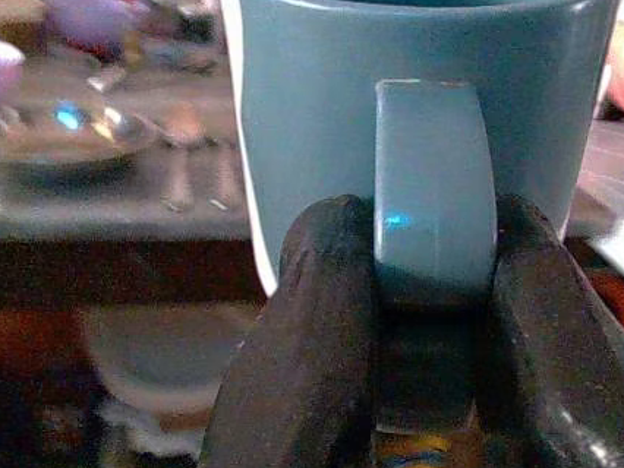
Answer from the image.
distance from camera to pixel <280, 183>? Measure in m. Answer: about 0.115 metres
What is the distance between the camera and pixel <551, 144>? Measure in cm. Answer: about 10.3 centimetres
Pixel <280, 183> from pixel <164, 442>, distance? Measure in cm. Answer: about 75.9 centimetres
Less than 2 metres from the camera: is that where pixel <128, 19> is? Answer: yes
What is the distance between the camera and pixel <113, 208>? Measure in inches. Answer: about 16.9 inches
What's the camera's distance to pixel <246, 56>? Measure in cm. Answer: about 11.0 centimetres
